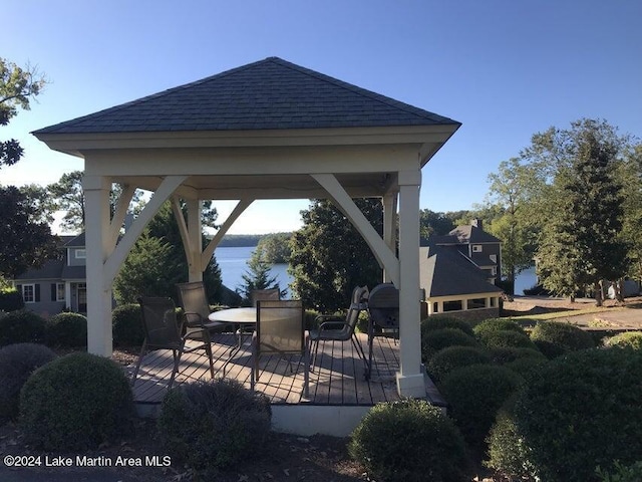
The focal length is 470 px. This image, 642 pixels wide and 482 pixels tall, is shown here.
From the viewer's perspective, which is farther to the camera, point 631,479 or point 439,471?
point 439,471

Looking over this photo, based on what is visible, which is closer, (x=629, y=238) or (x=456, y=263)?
(x=629, y=238)

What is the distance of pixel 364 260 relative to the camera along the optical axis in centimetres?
1944

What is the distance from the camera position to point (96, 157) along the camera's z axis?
5.12 meters

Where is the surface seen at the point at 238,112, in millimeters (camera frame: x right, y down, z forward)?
(-899, -1389, 5121)

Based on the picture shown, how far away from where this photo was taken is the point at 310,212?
21031 mm

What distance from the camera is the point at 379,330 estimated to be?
971 centimetres

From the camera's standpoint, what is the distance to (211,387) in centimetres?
381

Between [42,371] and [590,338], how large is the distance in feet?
27.3

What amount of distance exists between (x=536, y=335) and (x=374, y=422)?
570 centimetres

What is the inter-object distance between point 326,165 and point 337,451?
2.75 metres

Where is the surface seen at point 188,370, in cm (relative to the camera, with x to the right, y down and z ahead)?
(-157, 153, 559)

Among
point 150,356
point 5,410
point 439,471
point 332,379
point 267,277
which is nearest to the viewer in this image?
point 439,471

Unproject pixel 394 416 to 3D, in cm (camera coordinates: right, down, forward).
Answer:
(56, 133, 358)

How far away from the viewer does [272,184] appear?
7.80m

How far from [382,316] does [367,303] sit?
24cm

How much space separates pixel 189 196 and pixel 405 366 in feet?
15.5

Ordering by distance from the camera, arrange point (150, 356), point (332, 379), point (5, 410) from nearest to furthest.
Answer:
point (5, 410) < point (332, 379) < point (150, 356)

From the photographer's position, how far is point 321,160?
4965 mm

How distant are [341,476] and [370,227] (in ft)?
7.51

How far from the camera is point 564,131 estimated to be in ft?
103

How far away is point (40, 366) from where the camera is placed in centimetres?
466
